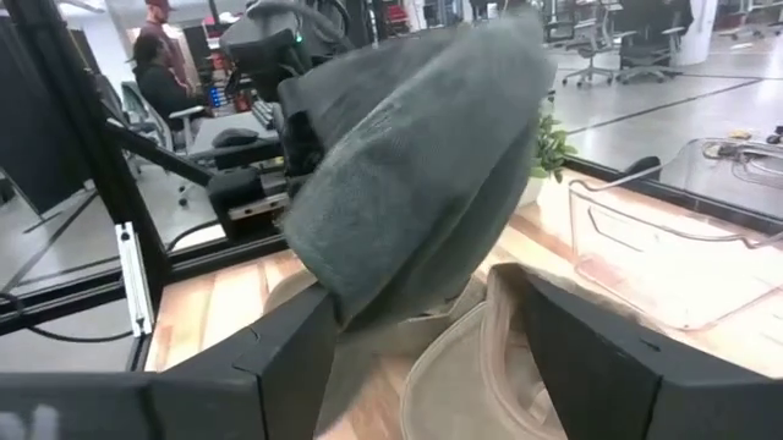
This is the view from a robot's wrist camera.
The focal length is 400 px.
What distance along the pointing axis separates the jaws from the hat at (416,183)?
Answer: 0.3 inches
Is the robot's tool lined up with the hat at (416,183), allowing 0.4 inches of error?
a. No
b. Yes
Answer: a.
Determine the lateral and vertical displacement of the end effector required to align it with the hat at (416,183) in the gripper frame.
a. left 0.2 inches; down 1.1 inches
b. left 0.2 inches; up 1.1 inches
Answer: b.
